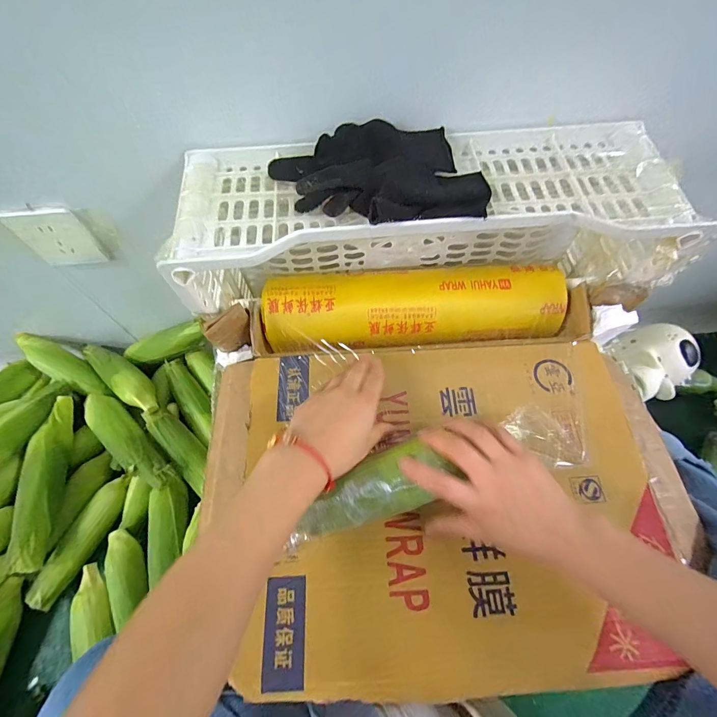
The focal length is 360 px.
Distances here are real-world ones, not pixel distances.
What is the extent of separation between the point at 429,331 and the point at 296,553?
1.026 ft

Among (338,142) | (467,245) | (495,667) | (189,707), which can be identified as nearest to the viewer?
(189,707)

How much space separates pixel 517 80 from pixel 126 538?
40.73 inches

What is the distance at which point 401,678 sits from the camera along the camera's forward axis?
308 mm

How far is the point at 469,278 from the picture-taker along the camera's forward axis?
49.6cm

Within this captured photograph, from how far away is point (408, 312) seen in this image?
1.593 feet

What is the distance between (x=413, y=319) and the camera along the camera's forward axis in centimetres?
48.9

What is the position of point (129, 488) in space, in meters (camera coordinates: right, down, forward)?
(-0.397, 0.226, 0.622)

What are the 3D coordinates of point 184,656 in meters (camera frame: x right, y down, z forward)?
(-0.095, 0.163, 0.196)

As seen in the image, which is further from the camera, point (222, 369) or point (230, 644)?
point (222, 369)

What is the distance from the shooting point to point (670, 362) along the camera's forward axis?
2.042 ft

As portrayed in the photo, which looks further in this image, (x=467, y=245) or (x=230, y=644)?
(x=467, y=245)

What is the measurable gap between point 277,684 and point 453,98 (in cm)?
88.0

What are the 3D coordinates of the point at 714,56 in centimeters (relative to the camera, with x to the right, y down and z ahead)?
(116.9, -99.3, 117.8)

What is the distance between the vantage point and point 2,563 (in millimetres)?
520

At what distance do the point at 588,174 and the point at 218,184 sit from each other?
40.0 cm

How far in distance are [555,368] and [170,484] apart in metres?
0.612

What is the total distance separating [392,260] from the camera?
0.534m

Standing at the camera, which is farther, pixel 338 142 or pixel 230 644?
pixel 338 142

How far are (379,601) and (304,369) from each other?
25.2 centimetres

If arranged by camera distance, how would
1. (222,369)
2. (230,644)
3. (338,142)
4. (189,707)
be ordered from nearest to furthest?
(189,707) → (230,644) → (338,142) → (222,369)

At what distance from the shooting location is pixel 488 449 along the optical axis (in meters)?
0.323

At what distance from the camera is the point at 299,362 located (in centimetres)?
44.2
